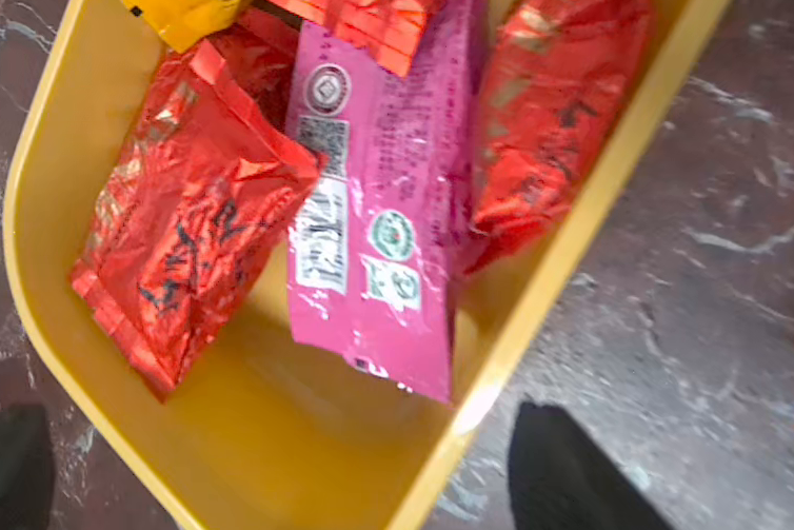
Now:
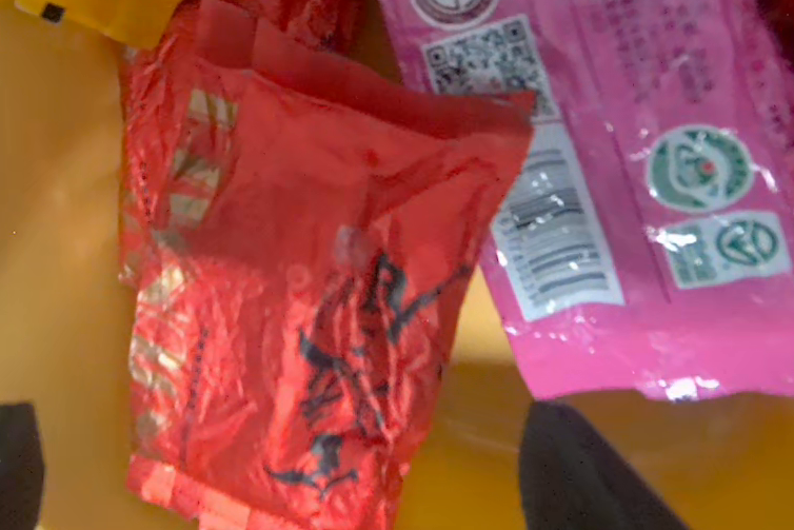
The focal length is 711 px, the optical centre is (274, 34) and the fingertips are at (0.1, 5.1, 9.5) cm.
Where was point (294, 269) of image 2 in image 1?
[188, 185]
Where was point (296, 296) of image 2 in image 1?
[184, 199]
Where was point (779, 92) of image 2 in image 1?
[444, 216]
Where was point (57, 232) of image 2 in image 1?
[90, 126]
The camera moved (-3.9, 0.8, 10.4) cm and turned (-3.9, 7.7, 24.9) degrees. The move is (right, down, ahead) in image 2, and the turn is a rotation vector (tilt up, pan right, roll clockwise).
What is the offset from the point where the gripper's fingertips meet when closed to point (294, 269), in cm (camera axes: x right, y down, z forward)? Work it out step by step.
In image 1: (188, 185)
Lens distortion: small
Without the rotation = (188, 185) rotated by (3.9, -7.7, -24.9) degrees = (156, 182)
Shift in x = 156 - 294 = -138 px
Pixels from centre = 156 - 274 = -118 px
Depth = (focal length * move right - pixels from centre * move ahead) / shift = (711 * (-3.9) - (-118) * 10.4) / (-138) = (-2772.9 - (-1227.2)) / (-138) = -1545.7 / (-138) = 11.2 cm
Right of the camera: about 0.3 cm
Down from the camera: about 3.5 cm
From the fingertips = (right, down, depth) - fingertips = (0.3, 3.5, 11.2) - (0.1, 5.1, 9.5) = (0.2, -1.6, 1.7) cm
Is that point where the fingertips would close? no
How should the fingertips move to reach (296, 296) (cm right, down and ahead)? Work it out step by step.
In image 1: (184, 199)
Lens distortion: small
Without the rotation = (184, 199) rotated by (3.9, -7.7, -24.9) degrees = (159, 196)
Shift in x = 159 - 296 = -137 px
Pixels from centre = 159 - 274 = -115 px
Depth = (focal length * move right - pixels from centre * move ahead) / shift = (711 * (-3.9) - (-115) * 10.4) / (-137) = (-2772.9 - (-1196)) / (-137) = -1576.9 / (-137) = 11.5 cm
Right of the camera: about 0.4 cm
Down from the camera: about 4.0 cm
From the fingertips = (right, down, depth) - fingertips = (0.4, 4.0, 11.5) - (0.1, 5.1, 9.5) = (0.3, -1.1, 2.0) cm
Is that point where the fingertips would close? no
